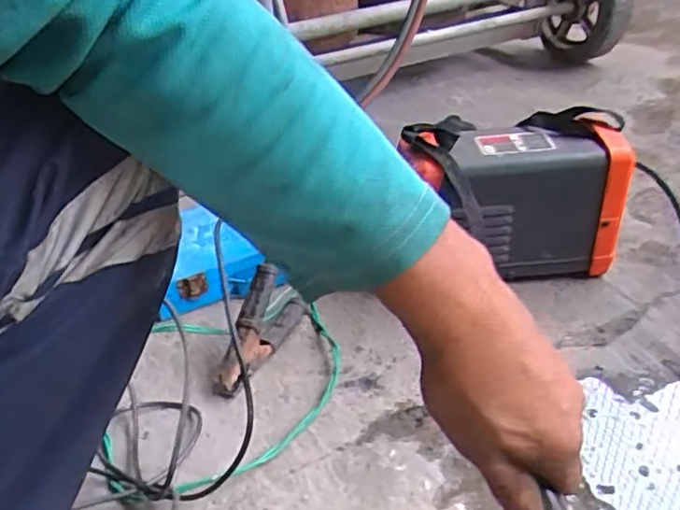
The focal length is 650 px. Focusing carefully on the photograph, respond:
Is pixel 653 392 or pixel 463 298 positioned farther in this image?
pixel 653 392

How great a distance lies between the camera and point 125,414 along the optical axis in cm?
62.3

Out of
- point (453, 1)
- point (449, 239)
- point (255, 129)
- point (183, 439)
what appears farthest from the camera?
point (453, 1)

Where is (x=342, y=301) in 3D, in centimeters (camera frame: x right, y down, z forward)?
(0.3, 5.5, 77.4)

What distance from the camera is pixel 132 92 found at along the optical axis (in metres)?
0.274

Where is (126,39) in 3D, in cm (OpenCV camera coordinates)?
(-8.6, -8.7, 26.1)

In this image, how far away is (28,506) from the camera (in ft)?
1.126

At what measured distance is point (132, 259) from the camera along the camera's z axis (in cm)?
33.6

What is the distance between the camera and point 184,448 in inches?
23.70

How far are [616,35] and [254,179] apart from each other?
127.4cm

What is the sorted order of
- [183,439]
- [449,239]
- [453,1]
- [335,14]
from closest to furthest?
[449,239] → [183,439] → [335,14] → [453,1]

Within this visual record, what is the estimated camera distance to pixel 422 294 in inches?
11.76

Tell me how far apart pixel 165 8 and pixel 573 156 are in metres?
0.547

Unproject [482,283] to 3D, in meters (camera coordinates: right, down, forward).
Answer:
(0.069, 0.014, 0.313)

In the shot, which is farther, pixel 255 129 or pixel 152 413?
pixel 152 413

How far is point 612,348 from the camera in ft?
2.229

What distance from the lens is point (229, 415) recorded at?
62.5 centimetres

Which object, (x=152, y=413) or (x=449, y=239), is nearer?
(x=449, y=239)

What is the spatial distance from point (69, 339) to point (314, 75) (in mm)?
176

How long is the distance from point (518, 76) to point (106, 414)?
1.243 metres

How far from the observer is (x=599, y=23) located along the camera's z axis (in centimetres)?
128.2

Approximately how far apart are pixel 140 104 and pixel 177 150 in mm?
25

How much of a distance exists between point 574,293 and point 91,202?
594 mm
